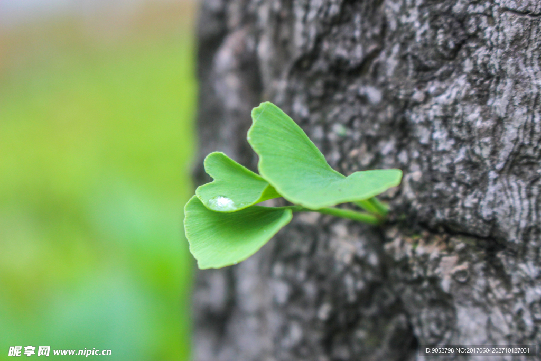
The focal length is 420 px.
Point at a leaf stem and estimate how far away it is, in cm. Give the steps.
Pixel: (342, 214)
Endpoints: (281, 206), (383, 220)
Apparent span = sqrt((383 - 281)^2 + (220 - 206)^2) = 103 px
Real span ≈ 3.1 cm
Distance = focal length * real span / apparent span = 420 * 3.1 / 103 = 12.6 cm
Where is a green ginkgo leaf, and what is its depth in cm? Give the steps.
Pixel: (307, 165)
Endpoints: (248, 131), (369, 197)
Apparent span = sqrt((369 - 248)^2 + (197 - 131)^2) = 138 px
Real span ≈ 3.0 cm
Distance = focal length * real span / apparent span = 420 * 3.0 / 138 = 9.1 cm
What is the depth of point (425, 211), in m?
0.14
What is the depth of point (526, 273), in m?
0.12
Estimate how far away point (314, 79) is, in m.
0.16
